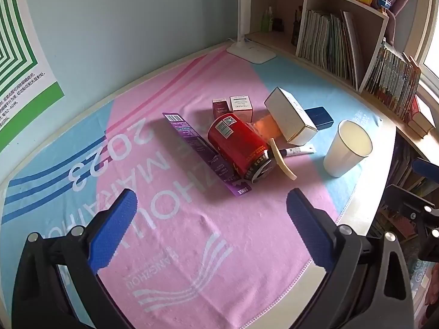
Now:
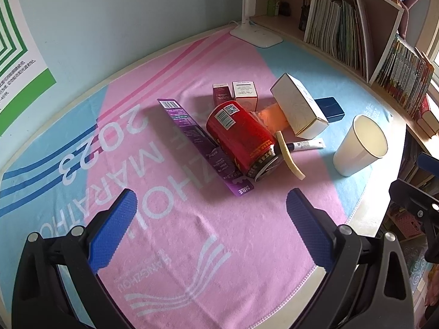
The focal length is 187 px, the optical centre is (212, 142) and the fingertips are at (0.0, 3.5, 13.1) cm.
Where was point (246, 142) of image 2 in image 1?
[243, 149]
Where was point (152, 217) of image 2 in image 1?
[159, 217]
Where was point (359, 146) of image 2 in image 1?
[344, 148]
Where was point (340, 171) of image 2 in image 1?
[330, 172]
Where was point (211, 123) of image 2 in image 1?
[212, 133]
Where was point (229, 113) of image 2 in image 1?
[227, 123]
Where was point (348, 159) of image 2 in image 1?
[336, 161]
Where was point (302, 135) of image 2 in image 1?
[294, 142]
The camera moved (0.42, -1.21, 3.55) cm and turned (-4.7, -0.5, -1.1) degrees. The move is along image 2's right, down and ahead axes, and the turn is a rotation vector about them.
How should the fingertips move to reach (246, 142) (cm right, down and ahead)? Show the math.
Match in image 1: (243, 149)
Lens distortion: small
With the camera's turn undone = (243, 149) rotated by (4.7, 0.5, 1.1) degrees = (245, 134)
Shift in y = 134 - 142 = -8 px, too small to triangulate
Depth ~ 23.2 cm
Right of the camera = (x - centre x) * depth / focal length = (246 - 212) * 23.2 / 187 = 4.2 cm
Down from the camera = (y - centre y) * depth / focal length = (142 - 142) * 23.2 / 187 = 0.0 cm
From the fingertips = (right, down, depth) - fingertips = (4.2, 0.0, 23.2) - (0.0, 3.5, 13.1) = (4.2, -3.5, 10.1) cm
If I closed now, would that point be between the fingertips? no
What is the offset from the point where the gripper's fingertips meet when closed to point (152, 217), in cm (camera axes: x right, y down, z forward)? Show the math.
Match in image 1: (159, 217)
Lens distortion: large, but it has little effect on this depth
With the camera's turn undone = (159, 217) rotated by (4.7, 0.5, 1.1) degrees = (161, 199)
Shift in y = 199 - 217 = -18 px
Pixels from centre = 199 - 142 = 57 px
Depth = (focal length * move down - pixels from centre * move ahead) / shift = (187 * (-1.21) - 57 * 3.55) / (-18) = (-226.27 - 202.35) / (-18) = -428.62 / (-18) = 23.8 cm
Right of the camera ~ -8.5 cm
Down from the camera ~ 10.5 cm
From the fingertips = (right, down, depth) - fingertips = (-8.5, 10.5, 23.8) - (0.0, 3.5, 13.1) = (-8.5, 7.0, 10.7) cm
If I closed now, would that point be between the fingertips? no
